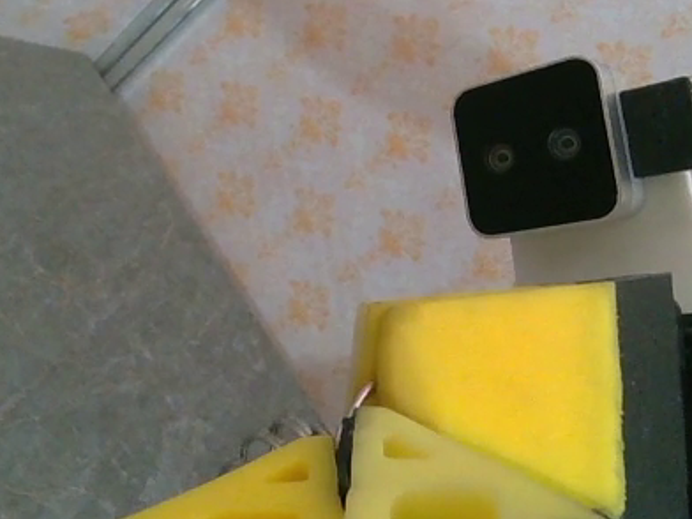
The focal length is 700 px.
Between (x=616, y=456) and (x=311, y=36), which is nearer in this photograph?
(x=616, y=456)

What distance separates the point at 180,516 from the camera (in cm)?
7.0

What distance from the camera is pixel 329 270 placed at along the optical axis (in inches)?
27.93

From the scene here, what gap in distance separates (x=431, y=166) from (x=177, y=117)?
0.29m

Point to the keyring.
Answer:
[359,396]

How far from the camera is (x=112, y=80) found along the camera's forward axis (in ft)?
2.45

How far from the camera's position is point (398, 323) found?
0.11 m

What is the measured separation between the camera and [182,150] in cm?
75.8

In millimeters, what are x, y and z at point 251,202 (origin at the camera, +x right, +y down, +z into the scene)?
(-100, -61, 734)

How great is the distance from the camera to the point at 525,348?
102 mm

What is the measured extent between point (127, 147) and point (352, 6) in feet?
0.87

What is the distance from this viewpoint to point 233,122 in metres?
0.73

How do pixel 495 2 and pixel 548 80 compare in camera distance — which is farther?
pixel 495 2

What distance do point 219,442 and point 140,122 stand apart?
398mm

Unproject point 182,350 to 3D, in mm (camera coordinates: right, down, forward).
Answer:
(-134, 73, 574)

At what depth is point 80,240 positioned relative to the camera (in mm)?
550

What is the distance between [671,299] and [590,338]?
1.55 inches

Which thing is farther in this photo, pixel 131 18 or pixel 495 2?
pixel 131 18
